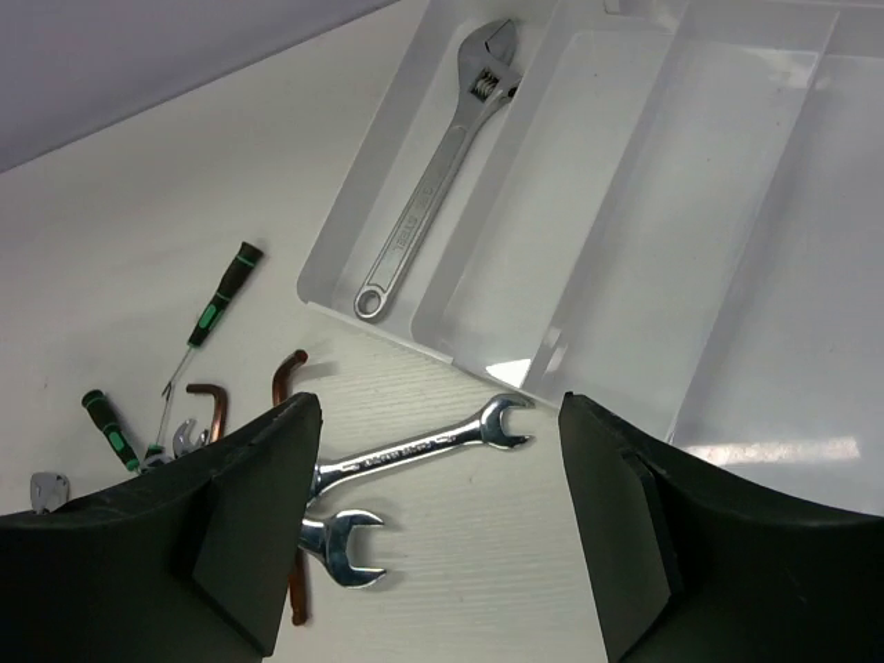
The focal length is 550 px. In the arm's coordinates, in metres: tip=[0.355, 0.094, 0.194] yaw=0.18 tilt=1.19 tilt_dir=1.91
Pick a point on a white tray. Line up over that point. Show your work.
White tray: at (663, 207)
Going straight down, the gripper lands at: (563, 455)
Error right in the picture ≈ 0.072 m
Error up in the picture ≈ 0.145 m
Picture right, in the arm's axes = (cos(yaw), sin(yaw)) = (cos(0.18), sin(0.18)) = (0.984, 0.179)
Picture up, in the arm's axes = (-sin(yaw), cos(yaw)) = (-0.179, 0.984)
Move = error right × picture right + error up × picture up = 0.072 × (0.984, 0.179) + 0.145 × (-0.179, 0.984) = (0.045, 0.156) m
Target = tip + move = (0.355, 0.094) + (0.045, 0.156) = (0.400, 0.250) m
Distance to move = √(0.045² + 0.156²) = 0.162 m
Lined up to begin with (within 0.02 m)? 0.162 ≥ 0.02, so no
